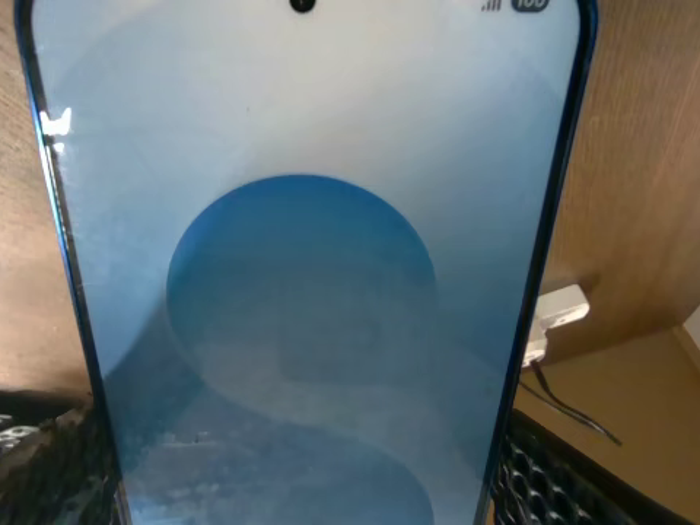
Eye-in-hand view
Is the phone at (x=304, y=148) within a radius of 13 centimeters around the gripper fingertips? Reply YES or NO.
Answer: YES.
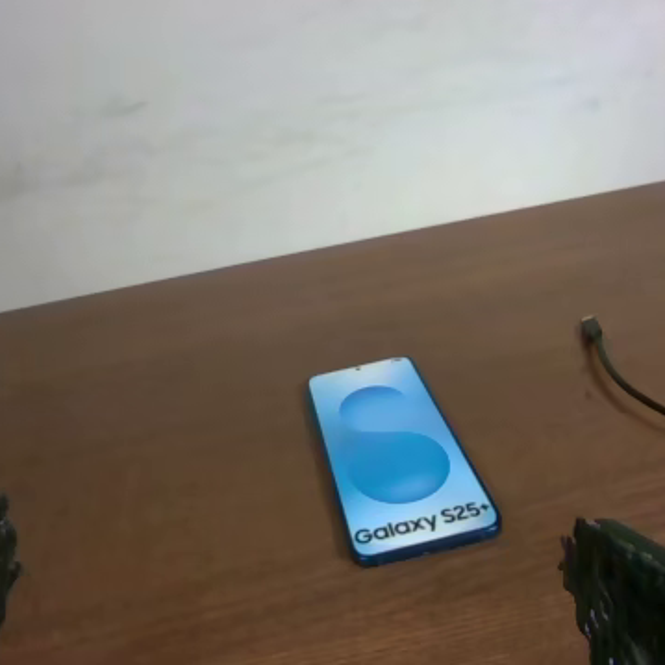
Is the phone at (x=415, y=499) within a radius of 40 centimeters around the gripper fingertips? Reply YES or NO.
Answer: YES.
